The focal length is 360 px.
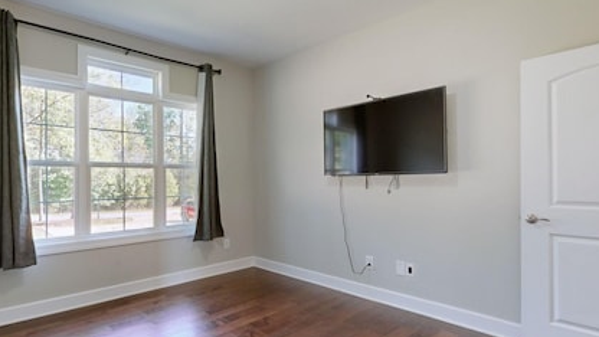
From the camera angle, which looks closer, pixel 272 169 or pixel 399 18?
pixel 399 18

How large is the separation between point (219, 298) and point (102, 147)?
1830mm

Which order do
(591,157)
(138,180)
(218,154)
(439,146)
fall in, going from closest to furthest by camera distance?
(591,157)
(439,146)
(138,180)
(218,154)

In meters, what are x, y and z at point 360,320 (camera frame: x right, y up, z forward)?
(0.48, -1.24, 3.00)

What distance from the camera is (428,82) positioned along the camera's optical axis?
10.5 feet

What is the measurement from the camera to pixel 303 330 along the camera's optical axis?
9.06 feet

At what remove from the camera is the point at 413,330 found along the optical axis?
112 inches

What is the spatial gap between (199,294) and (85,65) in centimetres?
241

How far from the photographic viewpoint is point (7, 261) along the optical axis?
8.37ft

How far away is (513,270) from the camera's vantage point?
2754 mm

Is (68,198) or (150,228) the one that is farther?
(150,228)

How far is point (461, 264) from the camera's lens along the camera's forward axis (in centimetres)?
300

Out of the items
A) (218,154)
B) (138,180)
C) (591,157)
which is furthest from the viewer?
(218,154)

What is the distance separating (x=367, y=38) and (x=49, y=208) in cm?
329

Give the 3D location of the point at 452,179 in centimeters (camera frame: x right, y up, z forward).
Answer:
(120, -9, 306)

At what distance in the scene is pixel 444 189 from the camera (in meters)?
3.10

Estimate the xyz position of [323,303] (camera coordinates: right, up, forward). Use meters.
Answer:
(0.20, -1.24, 3.36)

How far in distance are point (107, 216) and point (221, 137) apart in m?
1.59

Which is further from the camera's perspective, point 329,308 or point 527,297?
point 329,308

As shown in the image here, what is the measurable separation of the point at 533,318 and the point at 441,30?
222 cm

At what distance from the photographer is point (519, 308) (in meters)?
2.72

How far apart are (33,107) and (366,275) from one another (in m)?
3.36

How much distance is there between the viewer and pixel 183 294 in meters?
3.46
